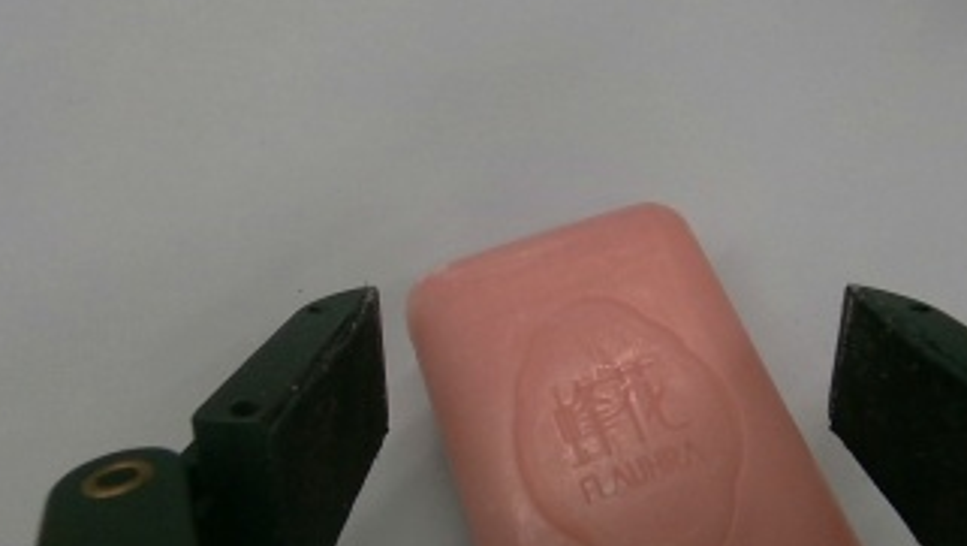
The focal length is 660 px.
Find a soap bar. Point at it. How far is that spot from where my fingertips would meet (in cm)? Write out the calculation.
Where the fingertips would meet: at (598, 333), depth ≈ 11.4 cm
Soap bar: at (664, 538), depth ≈ 9.1 cm
Forward = object depth - fingertip depth = 9.1 - 11.4 = -2.3 cm
Right of the fingertips ≈ 0.7 cm
Down from the fingertips ≈ 2.7 cm
Distance = √(forward² + right² + down²) = √((-2.3)² + 0.7² + 2.7²) = 3.6 cm
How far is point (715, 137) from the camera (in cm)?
15.5
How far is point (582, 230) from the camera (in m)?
0.114
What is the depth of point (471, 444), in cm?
10.0
